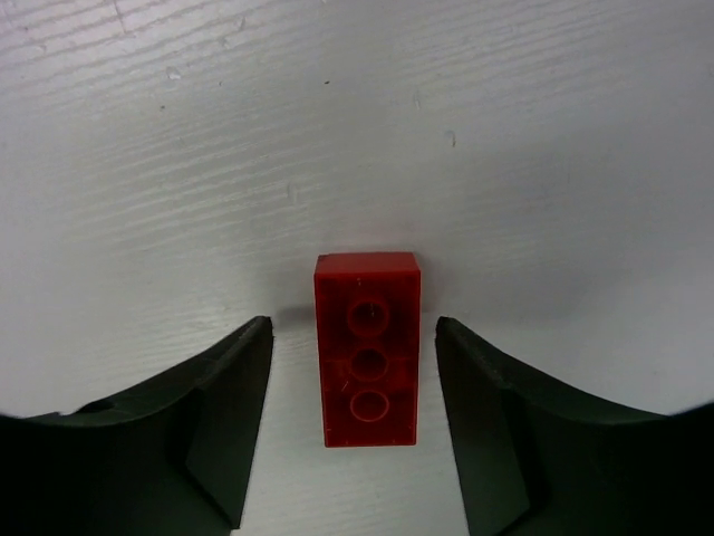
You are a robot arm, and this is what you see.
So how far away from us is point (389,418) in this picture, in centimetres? ~14.5 centimetres
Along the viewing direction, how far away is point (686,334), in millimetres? ~158 millimetres
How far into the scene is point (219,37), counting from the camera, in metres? ~0.125 metres
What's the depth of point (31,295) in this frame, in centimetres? ~15.1 centimetres
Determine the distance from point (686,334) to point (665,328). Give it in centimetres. ~0.9 centimetres
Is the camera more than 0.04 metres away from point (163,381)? yes
